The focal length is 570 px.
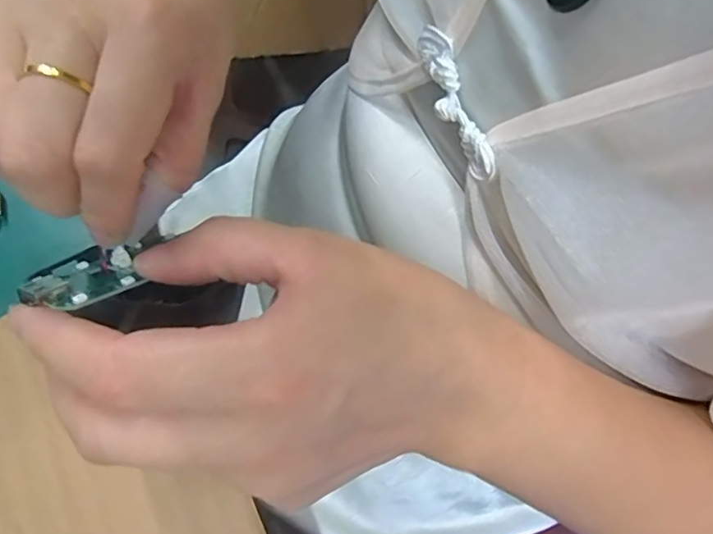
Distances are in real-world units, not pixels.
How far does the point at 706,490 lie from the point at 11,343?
0.27m

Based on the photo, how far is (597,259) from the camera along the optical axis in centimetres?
19.8

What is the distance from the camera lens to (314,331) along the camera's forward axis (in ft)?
0.46

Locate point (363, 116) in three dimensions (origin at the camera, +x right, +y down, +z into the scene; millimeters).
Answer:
(3, -80, 306)

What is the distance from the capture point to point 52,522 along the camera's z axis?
0.21 metres

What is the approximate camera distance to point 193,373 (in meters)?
0.13

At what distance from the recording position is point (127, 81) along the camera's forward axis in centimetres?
13.8

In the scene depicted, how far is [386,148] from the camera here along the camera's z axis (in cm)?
29.0

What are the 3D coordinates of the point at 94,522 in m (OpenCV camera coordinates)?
(-0.100, 0.098, 0.208)

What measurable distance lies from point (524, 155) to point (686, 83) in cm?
5.4

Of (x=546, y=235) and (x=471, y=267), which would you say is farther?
(x=471, y=267)

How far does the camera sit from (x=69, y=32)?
135 mm

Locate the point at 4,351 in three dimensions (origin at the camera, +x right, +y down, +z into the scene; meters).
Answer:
(-0.150, 0.036, 0.227)

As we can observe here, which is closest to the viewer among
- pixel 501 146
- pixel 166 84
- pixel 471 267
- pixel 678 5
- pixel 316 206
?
pixel 166 84

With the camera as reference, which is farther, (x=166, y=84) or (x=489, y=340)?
(x=489, y=340)

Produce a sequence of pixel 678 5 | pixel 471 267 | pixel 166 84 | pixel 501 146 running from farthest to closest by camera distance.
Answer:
pixel 471 267 > pixel 501 146 > pixel 678 5 > pixel 166 84

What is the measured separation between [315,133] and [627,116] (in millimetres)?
214

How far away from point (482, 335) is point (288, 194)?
21.3 centimetres

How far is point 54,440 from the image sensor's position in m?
0.22

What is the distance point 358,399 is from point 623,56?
12.7 cm

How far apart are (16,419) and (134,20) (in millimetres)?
170

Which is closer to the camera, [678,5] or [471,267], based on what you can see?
[678,5]

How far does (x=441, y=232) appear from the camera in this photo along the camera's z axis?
0.27m
